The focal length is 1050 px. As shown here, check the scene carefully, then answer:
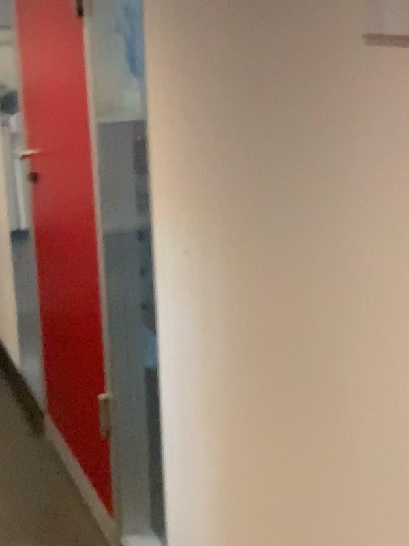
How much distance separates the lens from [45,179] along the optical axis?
313 centimetres

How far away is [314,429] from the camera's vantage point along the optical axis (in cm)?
156

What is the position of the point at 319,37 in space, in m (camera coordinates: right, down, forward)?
(0.15, -0.31, 1.38)

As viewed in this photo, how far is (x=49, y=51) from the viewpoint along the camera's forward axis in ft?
9.55

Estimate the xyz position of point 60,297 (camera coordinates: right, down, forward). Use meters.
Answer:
(-0.43, 0.07, 3.18)

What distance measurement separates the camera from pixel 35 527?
3.25m

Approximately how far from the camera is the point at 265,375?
5.63ft

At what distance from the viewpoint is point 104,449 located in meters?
3.04

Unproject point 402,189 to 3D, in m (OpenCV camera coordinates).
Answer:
(0.23, -0.10, 1.23)

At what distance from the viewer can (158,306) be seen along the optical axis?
7.36ft

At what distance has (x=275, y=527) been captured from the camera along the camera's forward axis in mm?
1759

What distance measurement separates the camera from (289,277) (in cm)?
158
